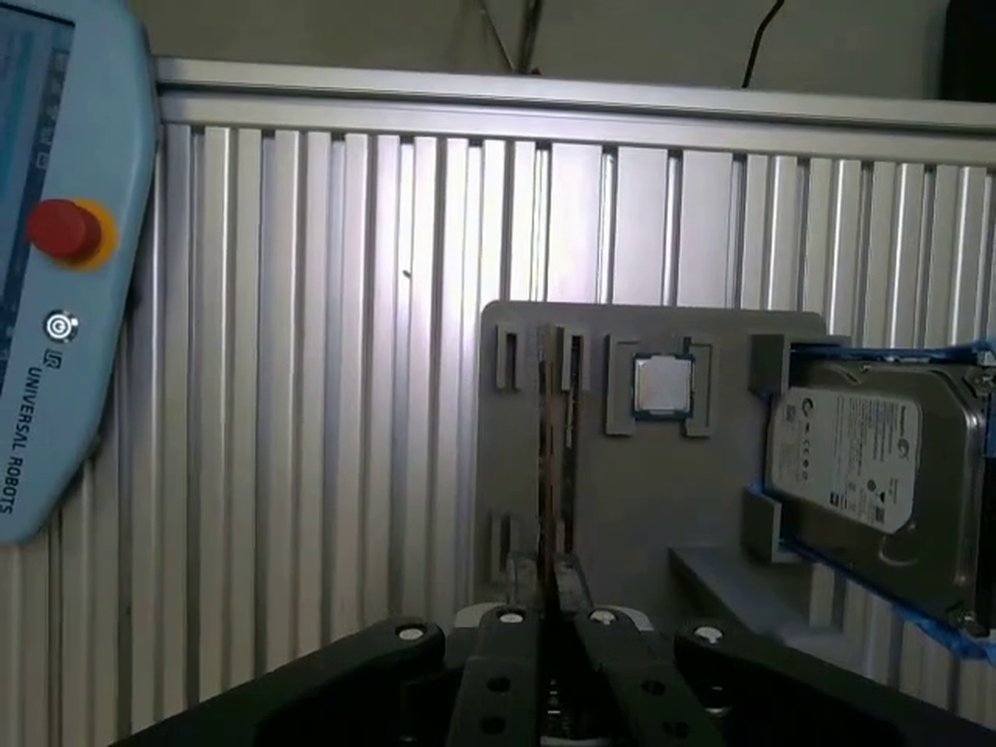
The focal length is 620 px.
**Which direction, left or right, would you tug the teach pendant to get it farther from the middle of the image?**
Left

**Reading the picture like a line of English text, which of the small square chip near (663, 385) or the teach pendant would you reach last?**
The small square chip

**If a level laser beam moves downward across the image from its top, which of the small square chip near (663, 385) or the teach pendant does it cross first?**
The teach pendant

